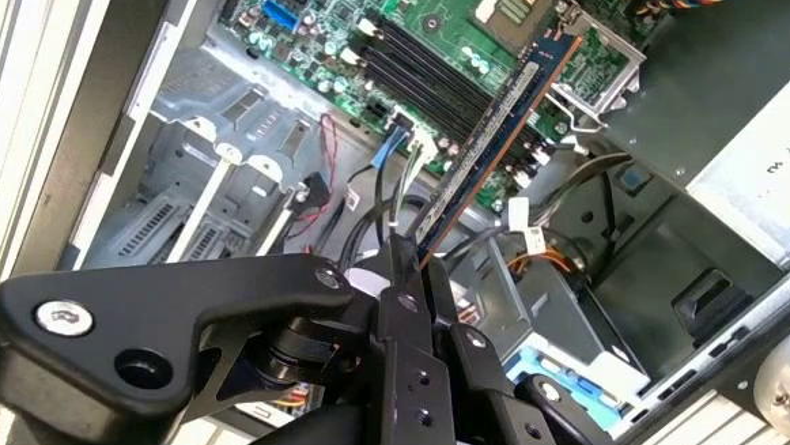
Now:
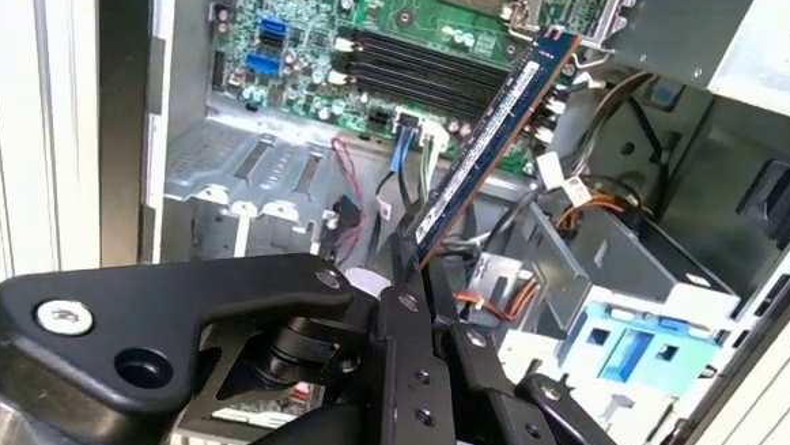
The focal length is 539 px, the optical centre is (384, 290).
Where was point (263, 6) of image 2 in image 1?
out of view
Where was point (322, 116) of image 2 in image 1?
[321, 88]
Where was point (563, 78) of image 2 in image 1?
[554, 134]
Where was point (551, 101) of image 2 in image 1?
[538, 151]
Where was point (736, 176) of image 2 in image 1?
[672, 271]
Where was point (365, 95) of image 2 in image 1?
[370, 83]
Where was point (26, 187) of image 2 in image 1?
out of view
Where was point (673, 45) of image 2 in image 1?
[664, 140]
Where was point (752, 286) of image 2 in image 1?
[661, 372]
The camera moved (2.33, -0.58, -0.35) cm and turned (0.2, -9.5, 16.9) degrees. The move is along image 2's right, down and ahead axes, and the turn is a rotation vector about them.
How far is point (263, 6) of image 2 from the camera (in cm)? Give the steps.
Match in image 1: out of view, so can't triangulate
Depth ~ 34.9 cm
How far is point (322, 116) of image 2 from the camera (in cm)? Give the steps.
Match in image 1: (321, 88)
Lens distortion: small
Without the rotation = (321, 88) rotated by (-0.2, 9.5, -16.9) degrees = (355, 107)
Shift in x = 355 - 322 = 33 px
Pixels from centre = 355 - 384 = -29 px
Depth = (focal length * move right - pixels from centre * move ahead) / shift = (539 * 2.33 - (-29) * (-0.35)) / 33 = (1255.87 - 10.15) / 33 = 1245.72 / 33 = 37.7 cm
